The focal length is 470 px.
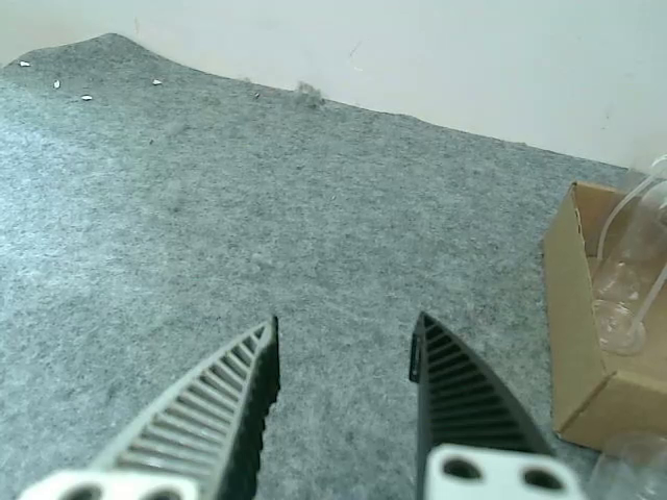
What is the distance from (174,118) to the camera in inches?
17.19

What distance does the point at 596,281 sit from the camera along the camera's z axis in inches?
11.95

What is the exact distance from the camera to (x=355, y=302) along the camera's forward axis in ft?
0.916

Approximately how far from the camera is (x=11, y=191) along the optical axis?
33.9cm

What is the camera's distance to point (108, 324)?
0.255 metres

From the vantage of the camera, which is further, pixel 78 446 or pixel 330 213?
pixel 330 213

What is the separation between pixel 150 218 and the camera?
1.071 ft

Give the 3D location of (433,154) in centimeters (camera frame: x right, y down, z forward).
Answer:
(8.9, -8.7, 42.2)

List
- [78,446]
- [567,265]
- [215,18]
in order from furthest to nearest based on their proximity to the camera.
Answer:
[215,18] → [567,265] → [78,446]

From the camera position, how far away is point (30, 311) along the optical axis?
258 millimetres

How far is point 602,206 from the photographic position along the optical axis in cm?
29.7

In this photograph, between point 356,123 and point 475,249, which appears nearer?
point 475,249

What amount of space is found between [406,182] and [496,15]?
0.163 meters

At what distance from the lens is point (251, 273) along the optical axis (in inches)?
11.48

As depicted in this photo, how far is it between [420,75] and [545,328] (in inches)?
10.89

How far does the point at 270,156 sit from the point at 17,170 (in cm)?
19.3

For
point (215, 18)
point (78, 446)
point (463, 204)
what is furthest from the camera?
point (215, 18)

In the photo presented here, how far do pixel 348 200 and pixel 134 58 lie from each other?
0.326m

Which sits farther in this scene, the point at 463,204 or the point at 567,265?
the point at 463,204

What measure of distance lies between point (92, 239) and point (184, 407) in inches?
9.96

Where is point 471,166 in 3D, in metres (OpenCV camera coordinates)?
(0.121, -0.075, 0.411)

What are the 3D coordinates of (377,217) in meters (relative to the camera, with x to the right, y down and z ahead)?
(0.033, -0.026, 0.344)

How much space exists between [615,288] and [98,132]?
417 mm
